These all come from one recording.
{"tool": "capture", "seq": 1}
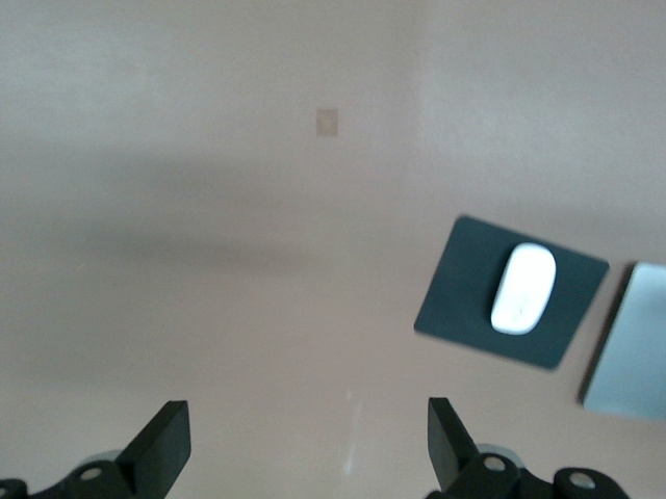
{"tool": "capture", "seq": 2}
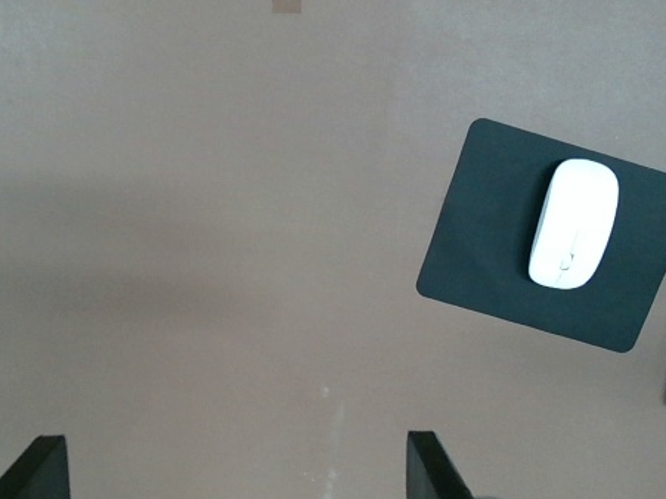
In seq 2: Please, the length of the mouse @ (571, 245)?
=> 110 millimeters
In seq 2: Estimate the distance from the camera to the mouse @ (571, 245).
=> 476 millimeters
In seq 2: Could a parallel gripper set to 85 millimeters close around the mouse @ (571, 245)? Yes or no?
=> Yes
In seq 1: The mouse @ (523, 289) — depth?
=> 481 millimeters
